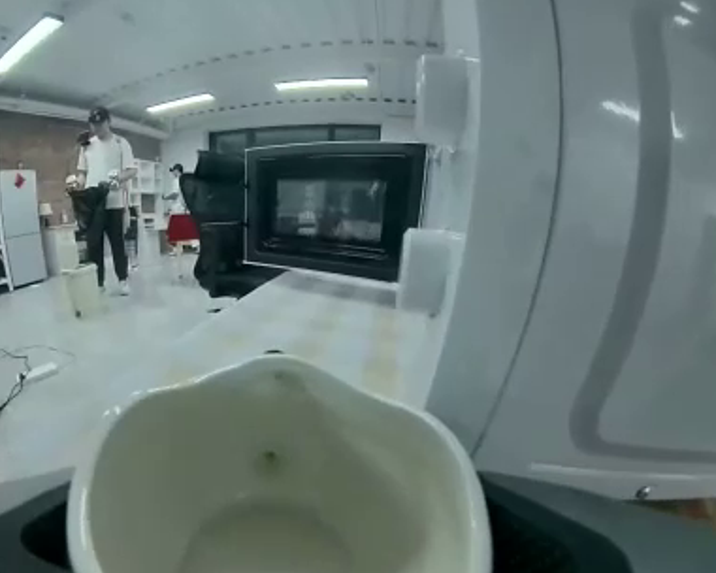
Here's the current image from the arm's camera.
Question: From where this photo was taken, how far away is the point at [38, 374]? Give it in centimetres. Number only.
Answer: 86.1

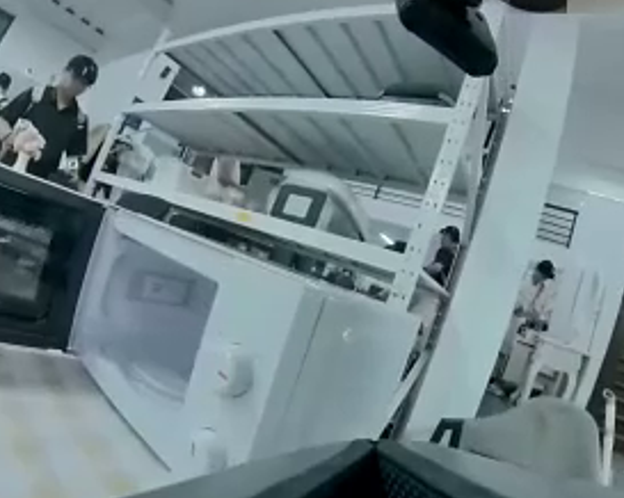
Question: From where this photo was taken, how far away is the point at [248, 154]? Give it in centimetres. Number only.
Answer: 198.2

